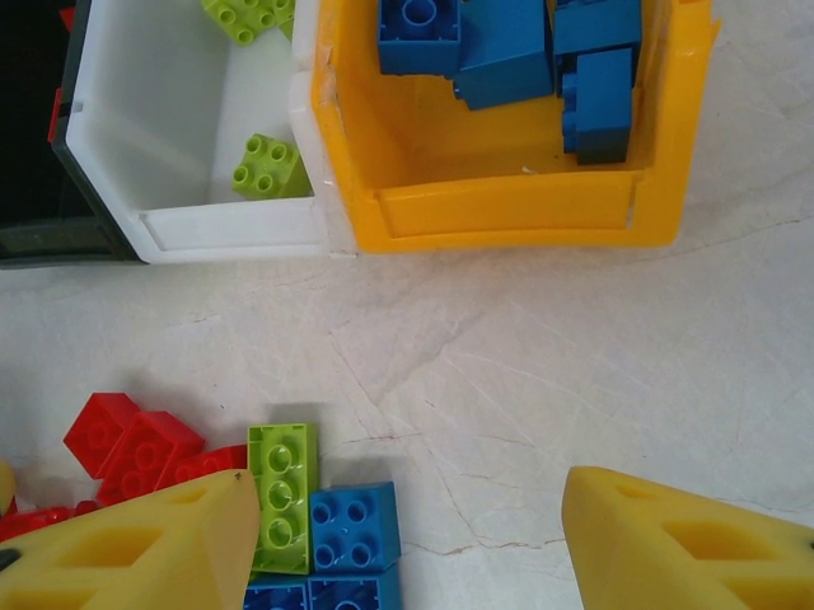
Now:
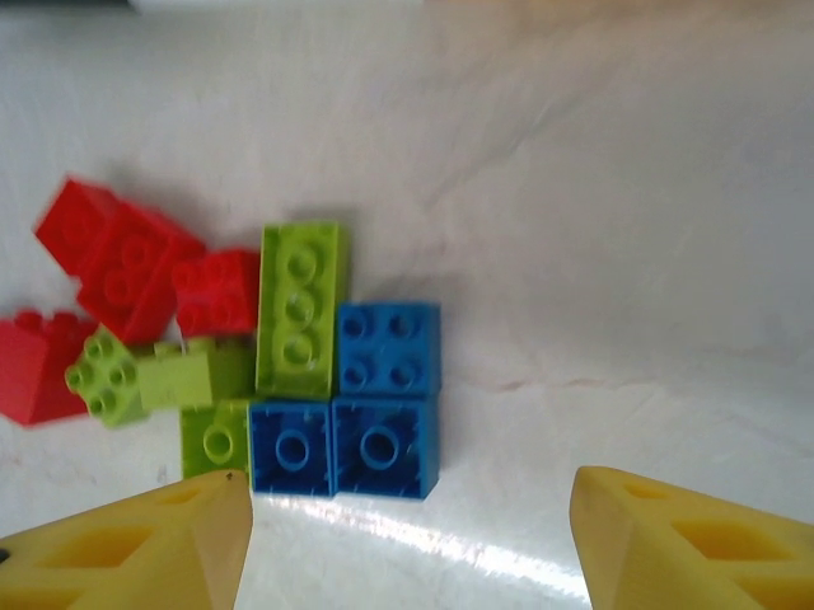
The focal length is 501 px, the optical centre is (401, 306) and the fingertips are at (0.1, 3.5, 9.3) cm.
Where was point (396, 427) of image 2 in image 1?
[360, 600]
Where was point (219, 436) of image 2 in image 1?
out of view
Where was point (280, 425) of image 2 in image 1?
[269, 600]
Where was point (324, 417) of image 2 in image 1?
[303, 592]
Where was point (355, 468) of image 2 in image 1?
out of view
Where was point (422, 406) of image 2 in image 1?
[380, 578]
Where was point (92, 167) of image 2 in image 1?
[112, 376]
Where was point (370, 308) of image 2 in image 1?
[334, 495]
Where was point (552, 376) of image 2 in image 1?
[488, 540]
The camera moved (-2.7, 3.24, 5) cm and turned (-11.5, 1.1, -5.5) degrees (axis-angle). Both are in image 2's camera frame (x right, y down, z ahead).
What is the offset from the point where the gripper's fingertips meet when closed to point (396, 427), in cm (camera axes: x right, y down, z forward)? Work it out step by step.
Same point in image 1: (360, 600)
Lens distortion: small
With the camera's turn undone = (360, 600) rotated by (11.5, -1.1, 5.5) degrees = (333, 473)
Disparity in x = 333 - 396 = -63 px
Pixels from centre = 333 - 401 = -68 px
Depth = (focal length * move right - pixels from centre * move ahead) / disparity = (501 * (-2.7) - (-68) * 5) / (-63) = (-1352.7 - (-340)) / (-63) = -1012.7 / (-63) = 16.1 cm
Right of the camera = (x - centre x) * depth / focal length = (396 - 401) * 16.1 / 501 = -0.2 cm
Down from the camera = (y - centre y) * depth / focal length = (427 - 306) * 16.1 / 501 = 3.9 cm
From the fingertips = (right, down, depth) - fingertips = (-0.2, 3.9, 16.1) - (0.1, 3.5, 9.3) = (-0.3, 0.4, 6.8) cm
Between the fingers? no
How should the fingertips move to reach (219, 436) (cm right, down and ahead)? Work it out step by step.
Same point in image 1: out of view, so can't triangulate
Estimated depth ~ 18.8 cm
Right of the camera = (x - centre x) * depth / focal length = (219 - 401) * 18.8 / 501 = -6.8 cm
Down from the camera = (y - centre y) * depth / focal length = (436 - 306) * 18.8 / 501 = 4.9 cm
From the fingertips = (right, down, depth) - fingertips = (-6.8, 4.9, 18.8) - (0.1, 3.5, 9.3) = (-6.9, 1.4, 9.5) cm
Between the fingers? no
